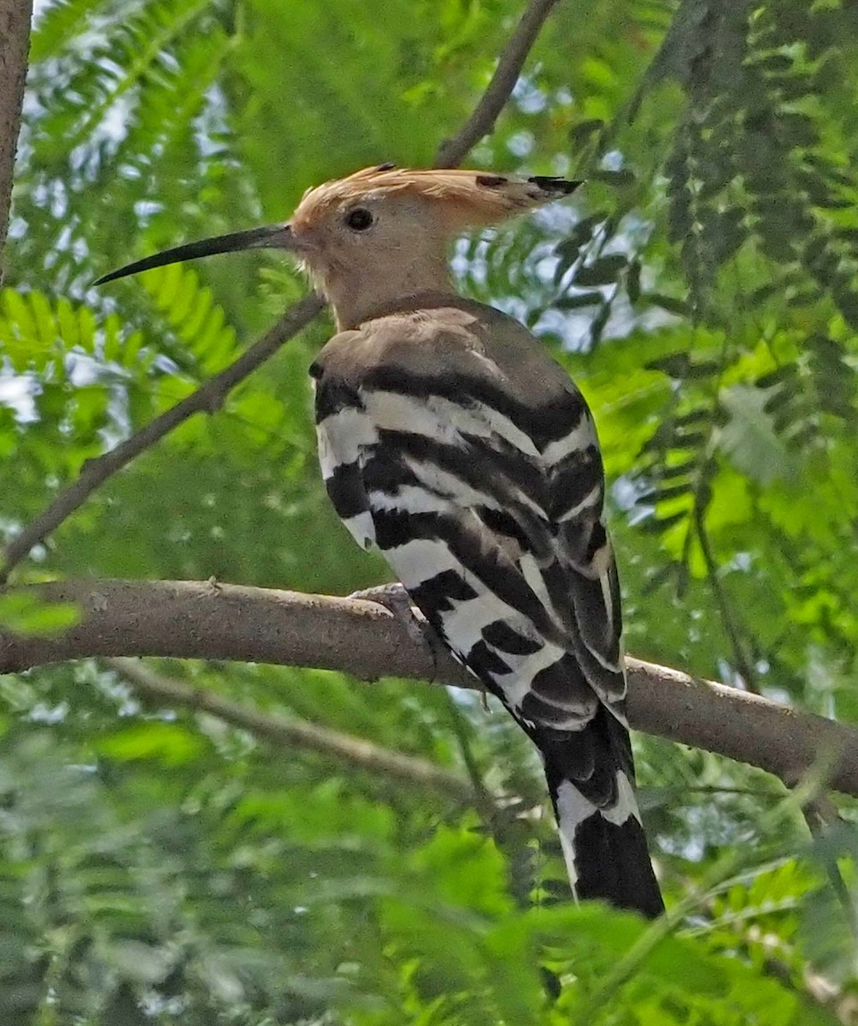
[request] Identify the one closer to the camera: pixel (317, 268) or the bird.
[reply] bird
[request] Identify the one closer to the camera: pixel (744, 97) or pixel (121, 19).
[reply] pixel (744, 97)
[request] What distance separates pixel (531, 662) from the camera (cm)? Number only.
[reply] 55.8
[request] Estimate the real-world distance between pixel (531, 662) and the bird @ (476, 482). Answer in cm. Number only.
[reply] 6.1
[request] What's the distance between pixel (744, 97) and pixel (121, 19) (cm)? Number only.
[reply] 19.6
